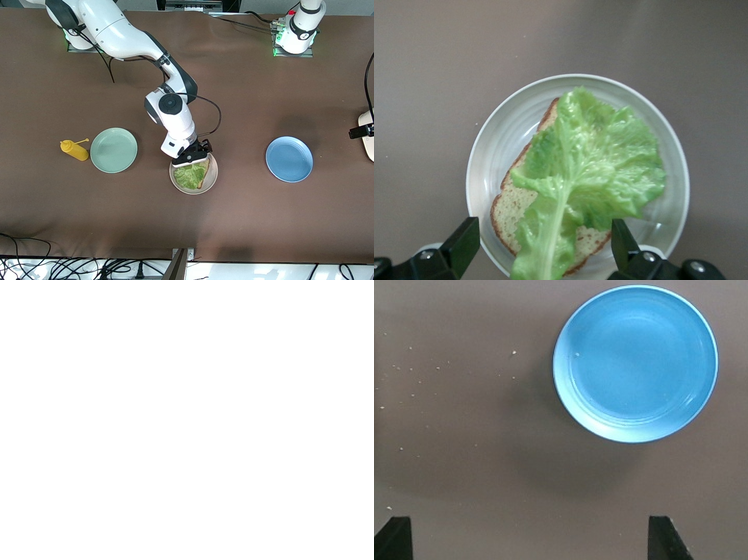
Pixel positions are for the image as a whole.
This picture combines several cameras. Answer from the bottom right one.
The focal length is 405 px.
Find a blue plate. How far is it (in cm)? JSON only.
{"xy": [637, 364], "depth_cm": 50.9}
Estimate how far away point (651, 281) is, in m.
0.486
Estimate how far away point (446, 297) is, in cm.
50.3
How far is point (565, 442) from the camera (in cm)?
55.0
